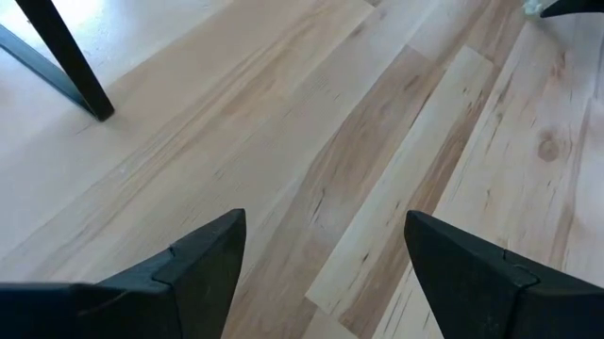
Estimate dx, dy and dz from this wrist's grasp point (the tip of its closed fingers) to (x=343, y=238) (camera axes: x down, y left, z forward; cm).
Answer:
(2.3, -1.4, 8.2)

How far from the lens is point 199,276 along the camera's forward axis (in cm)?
6.7

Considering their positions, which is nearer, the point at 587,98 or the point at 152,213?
the point at 152,213

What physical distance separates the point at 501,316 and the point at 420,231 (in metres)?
0.034

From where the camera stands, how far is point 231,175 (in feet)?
0.630

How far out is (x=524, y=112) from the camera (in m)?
0.271

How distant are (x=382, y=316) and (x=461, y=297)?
115 millimetres

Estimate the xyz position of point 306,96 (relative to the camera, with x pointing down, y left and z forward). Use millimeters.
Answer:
(-56, -2, 228)

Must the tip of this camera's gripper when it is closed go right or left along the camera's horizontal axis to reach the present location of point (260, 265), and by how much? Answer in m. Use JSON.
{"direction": "left", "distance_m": 0.035}

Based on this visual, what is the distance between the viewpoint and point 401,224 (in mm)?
203

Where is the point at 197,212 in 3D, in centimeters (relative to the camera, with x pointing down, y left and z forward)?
(2.4, 6.2, 17.9)

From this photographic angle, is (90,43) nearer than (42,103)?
No

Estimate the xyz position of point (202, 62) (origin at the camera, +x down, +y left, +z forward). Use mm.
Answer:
(-79, 74, 220)

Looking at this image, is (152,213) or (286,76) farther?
(286,76)

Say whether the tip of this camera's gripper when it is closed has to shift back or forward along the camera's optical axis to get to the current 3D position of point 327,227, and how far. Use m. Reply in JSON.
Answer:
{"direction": "forward", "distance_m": 0.082}

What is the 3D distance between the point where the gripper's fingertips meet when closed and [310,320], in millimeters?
87

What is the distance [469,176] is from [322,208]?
0.120 m

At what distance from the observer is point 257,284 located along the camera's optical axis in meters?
0.170

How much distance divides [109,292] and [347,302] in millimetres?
158

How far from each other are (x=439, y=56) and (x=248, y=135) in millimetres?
193

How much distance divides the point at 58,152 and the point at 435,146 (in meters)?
0.251

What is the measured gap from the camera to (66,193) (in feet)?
0.551

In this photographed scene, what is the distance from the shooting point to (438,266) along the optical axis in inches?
3.39

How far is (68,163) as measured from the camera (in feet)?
0.572

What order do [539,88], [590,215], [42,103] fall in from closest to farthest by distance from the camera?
1. [42,103]
2. [590,215]
3. [539,88]

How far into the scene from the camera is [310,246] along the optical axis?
185 millimetres

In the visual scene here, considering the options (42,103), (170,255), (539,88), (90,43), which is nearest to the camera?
(170,255)
